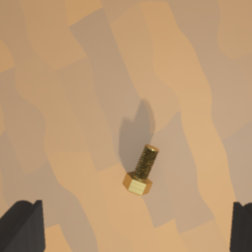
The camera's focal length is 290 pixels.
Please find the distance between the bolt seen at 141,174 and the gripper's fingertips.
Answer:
Approximately 11.7 cm.
